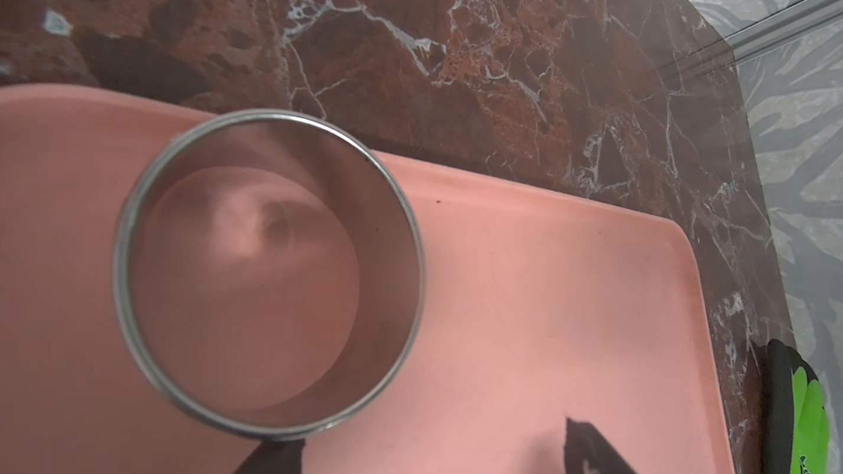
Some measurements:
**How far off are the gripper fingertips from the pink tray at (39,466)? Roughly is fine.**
0.09 metres

